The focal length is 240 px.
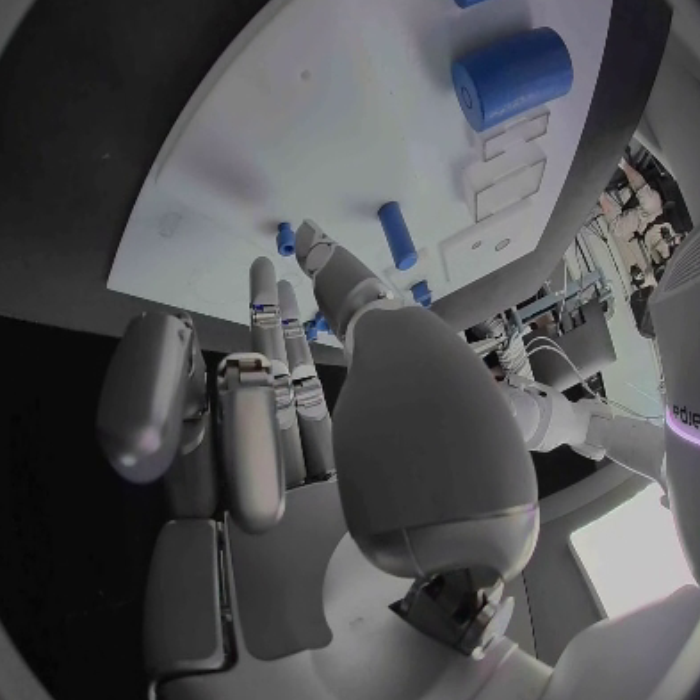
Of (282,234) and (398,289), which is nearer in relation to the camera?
(282,234)

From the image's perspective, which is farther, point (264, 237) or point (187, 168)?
point (264, 237)

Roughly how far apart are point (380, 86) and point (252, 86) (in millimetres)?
61

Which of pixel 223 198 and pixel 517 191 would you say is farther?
pixel 517 191

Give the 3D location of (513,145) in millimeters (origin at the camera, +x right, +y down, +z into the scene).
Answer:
(116, -114, 121)

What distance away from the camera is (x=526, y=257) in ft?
1.141

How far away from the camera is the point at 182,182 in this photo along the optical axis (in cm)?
9.5

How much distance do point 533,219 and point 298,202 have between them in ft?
0.949

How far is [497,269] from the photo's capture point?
35.8cm

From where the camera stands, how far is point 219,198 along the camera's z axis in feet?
0.371

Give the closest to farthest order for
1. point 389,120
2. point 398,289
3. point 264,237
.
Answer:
point 389,120, point 264,237, point 398,289

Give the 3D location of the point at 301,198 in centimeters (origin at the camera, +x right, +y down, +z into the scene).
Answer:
(-3.0, -7.7, 13.8)

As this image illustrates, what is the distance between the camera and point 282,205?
13.7 centimetres

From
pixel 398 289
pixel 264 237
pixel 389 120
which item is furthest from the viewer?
pixel 398 289

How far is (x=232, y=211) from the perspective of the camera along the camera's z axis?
0.408 feet

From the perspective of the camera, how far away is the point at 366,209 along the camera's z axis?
0.164 metres

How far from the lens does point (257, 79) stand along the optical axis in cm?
7.0

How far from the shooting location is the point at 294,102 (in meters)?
0.085

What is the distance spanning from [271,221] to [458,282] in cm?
29.5

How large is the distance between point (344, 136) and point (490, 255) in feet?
0.868

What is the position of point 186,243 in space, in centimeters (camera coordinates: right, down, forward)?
(-11.5, -6.0, 13.8)

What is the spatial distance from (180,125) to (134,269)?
0.363 feet

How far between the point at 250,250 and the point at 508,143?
20.0 centimetres
